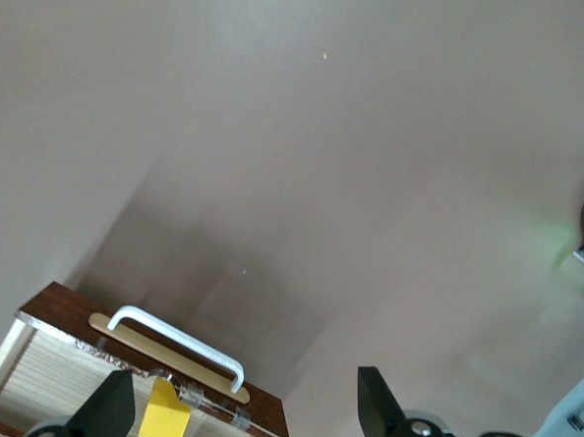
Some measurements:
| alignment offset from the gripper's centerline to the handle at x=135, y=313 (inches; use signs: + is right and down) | [-5.3, 2.0] |
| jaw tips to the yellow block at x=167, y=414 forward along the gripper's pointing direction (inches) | 9.6 |
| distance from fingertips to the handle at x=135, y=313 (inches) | 11.0 |
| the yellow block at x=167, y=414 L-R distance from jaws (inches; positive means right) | -4.1 |
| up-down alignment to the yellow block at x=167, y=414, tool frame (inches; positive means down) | 6.6 |
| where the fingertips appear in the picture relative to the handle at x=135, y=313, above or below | below |
